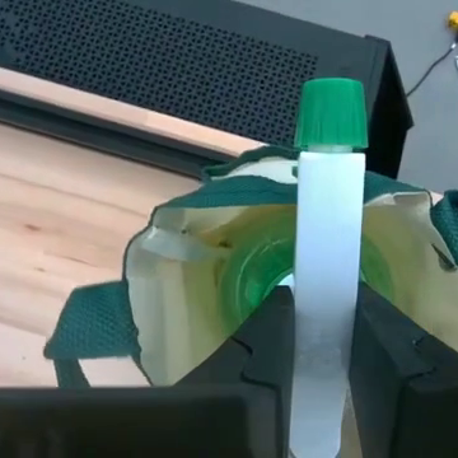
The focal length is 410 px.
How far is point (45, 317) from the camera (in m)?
0.277
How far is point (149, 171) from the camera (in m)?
0.299
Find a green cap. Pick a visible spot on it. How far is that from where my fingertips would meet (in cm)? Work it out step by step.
Where the fingertips would meet: pixel (317, 302), depth ≈ 10.9 cm
Green cap: pixel (330, 117), depth ≈ 8.8 cm
Forward = object depth - fingertip depth = 8.8 - 10.9 = -2.1 cm
Right of the fingertips ≈ 0.1 cm
Down from the fingertips ≈ -4.3 cm
Total distance = sqrt(forward^2 + right^2 + down^2) = sqrt((-2.1)^2 + 0.1^2 + (-4.3)^2) = 4.8 cm
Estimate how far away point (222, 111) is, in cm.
48.2
